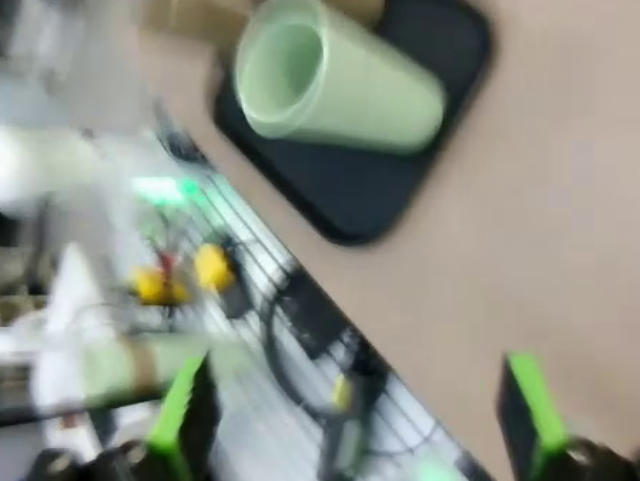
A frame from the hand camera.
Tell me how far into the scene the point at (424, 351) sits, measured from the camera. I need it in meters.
Maybe 0.429 meters.
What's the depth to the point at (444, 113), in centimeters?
41.8 centimeters, roughly.
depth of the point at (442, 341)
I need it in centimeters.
Approximately 41.7 centimeters.
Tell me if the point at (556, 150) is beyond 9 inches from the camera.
yes
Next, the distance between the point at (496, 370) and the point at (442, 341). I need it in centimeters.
The distance is about 5.3 centimeters.
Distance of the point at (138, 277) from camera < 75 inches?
yes
